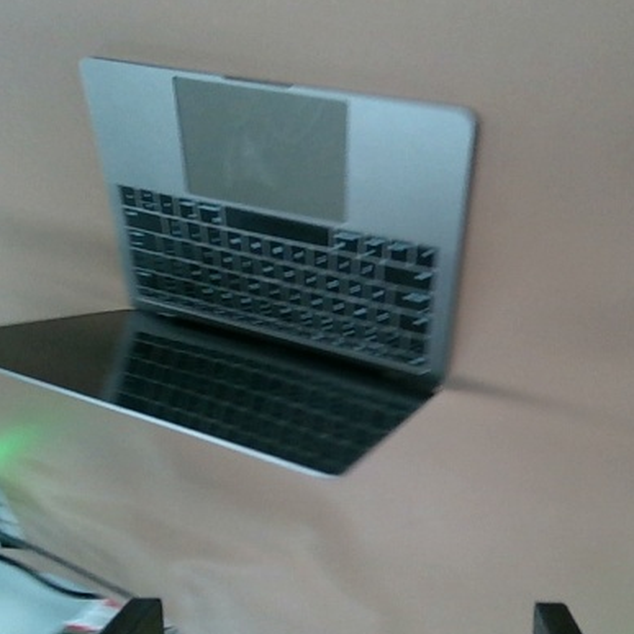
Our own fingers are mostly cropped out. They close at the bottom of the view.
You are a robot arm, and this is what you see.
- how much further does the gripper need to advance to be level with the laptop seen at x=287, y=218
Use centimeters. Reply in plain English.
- Along the tool axis, the laptop seen at x=287, y=218 sits beyond the tool tip by 32.7 cm.
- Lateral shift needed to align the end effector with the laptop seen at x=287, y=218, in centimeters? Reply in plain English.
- To be in line with the laptop seen at x=287, y=218, the fingertips should slide 6.6 cm left.
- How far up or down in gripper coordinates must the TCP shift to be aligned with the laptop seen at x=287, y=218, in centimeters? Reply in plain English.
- The gripper's vertical error to the laptop seen at x=287, y=218, expressed in its own frame, is 14.7 cm up.
